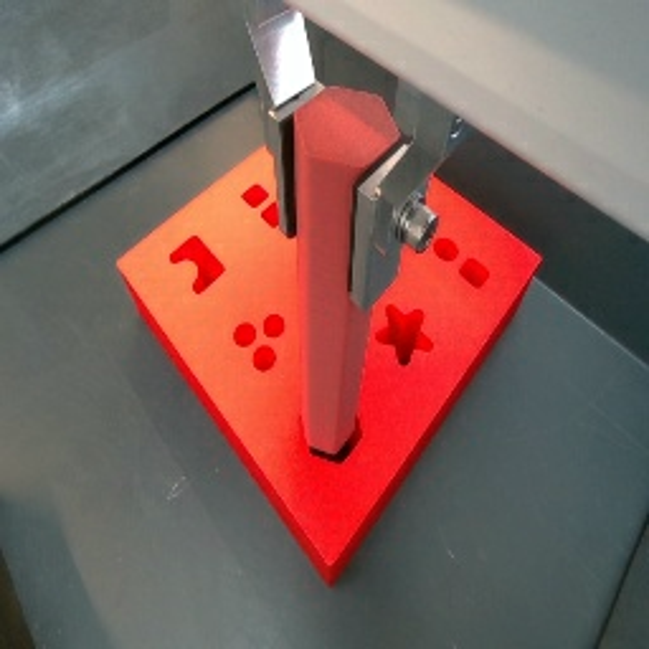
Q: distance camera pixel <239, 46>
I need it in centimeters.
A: The camera is 48.0 centimeters from pixel <239, 46>.
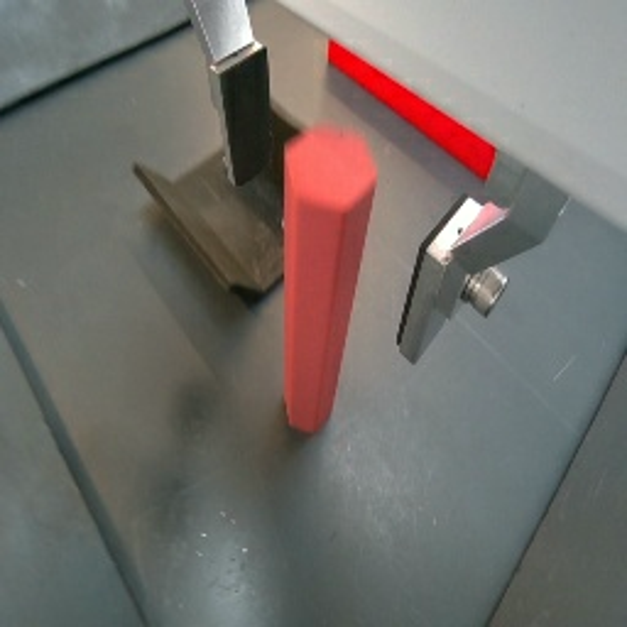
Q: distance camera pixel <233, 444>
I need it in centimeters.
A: The camera is 24.2 centimeters from pixel <233, 444>.
